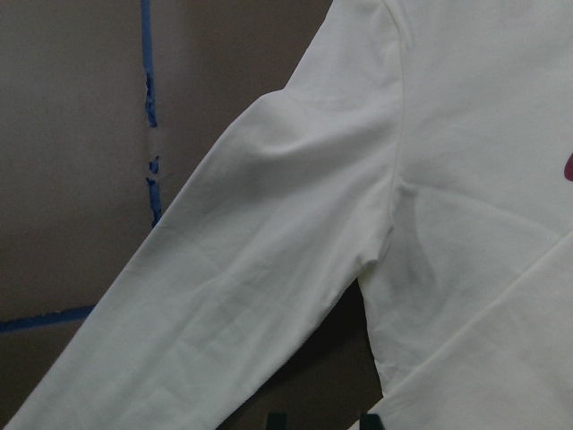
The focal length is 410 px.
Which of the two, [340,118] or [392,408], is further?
[340,118]

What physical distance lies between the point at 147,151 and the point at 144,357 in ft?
0.544

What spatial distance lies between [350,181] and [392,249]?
2.13 inches

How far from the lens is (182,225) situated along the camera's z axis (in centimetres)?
32.0

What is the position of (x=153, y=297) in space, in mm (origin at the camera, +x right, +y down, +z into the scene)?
(-102, 64, 315)

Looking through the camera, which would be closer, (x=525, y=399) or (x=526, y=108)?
(x=525, y=399)

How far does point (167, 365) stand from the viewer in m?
0.300

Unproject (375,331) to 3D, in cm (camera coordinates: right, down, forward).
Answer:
(5.4, 7.3, 25.6)

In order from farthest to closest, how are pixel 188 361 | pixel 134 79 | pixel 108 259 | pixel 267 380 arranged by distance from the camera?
pixel 134 79
pixel 108 259
pixel 188 361
pixel 267 380

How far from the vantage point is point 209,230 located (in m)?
0.312

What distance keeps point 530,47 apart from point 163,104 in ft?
0.910

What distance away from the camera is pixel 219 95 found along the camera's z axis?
0.337 metres

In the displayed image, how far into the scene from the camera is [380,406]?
9.71 inches

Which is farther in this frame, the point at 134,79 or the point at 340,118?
the point at 134,79

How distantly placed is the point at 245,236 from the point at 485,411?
183mm

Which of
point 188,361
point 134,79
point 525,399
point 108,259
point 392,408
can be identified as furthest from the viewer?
point 134,79

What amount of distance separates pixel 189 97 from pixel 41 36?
0.216 meters

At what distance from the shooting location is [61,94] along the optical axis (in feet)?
1.325

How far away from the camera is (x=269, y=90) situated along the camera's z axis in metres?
0.322

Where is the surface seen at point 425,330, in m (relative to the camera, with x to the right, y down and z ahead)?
(0.082, 0.069, 0.246)

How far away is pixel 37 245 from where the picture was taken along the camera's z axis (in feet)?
1.217

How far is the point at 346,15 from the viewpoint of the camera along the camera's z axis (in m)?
0.312

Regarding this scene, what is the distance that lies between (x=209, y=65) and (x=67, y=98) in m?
0.156
